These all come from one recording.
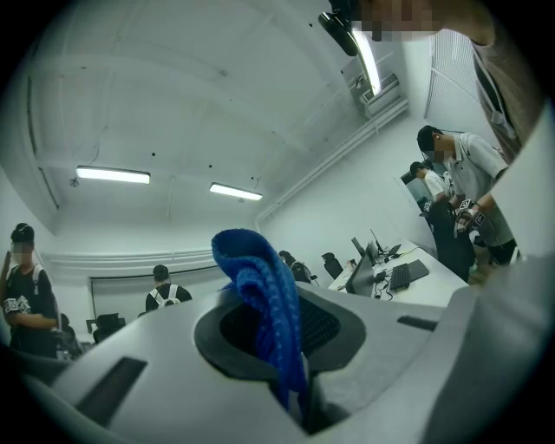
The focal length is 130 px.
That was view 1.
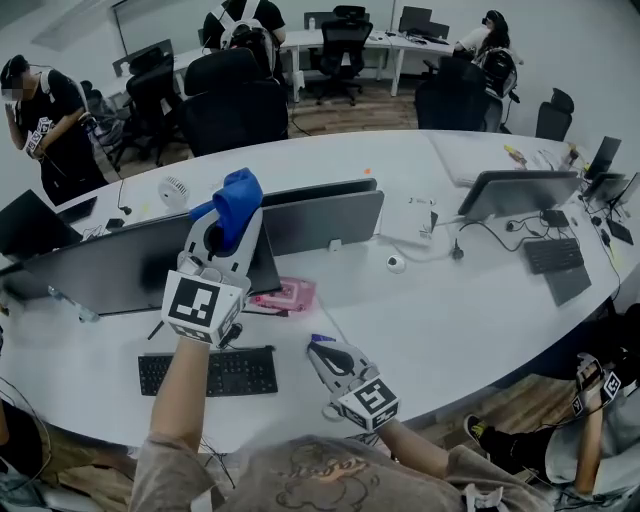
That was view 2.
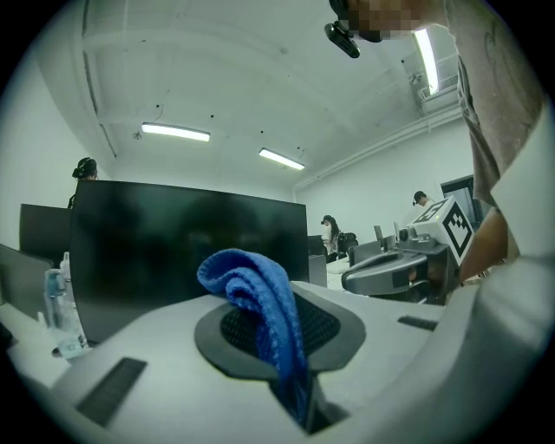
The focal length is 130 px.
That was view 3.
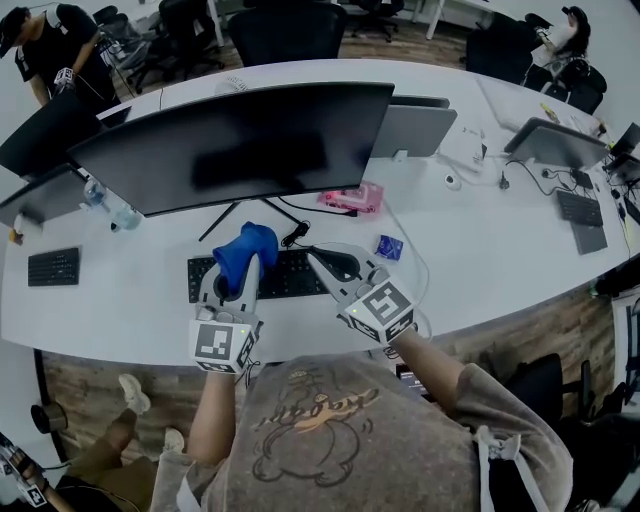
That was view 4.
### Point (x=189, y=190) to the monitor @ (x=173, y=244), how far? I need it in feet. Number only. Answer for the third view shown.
0.4

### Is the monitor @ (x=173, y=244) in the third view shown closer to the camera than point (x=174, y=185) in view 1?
Yes.

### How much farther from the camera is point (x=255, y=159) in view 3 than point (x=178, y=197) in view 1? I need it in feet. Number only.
2.5

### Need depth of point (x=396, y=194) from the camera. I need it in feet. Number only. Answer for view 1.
6.8

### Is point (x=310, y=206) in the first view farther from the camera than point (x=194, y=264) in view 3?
Yes.

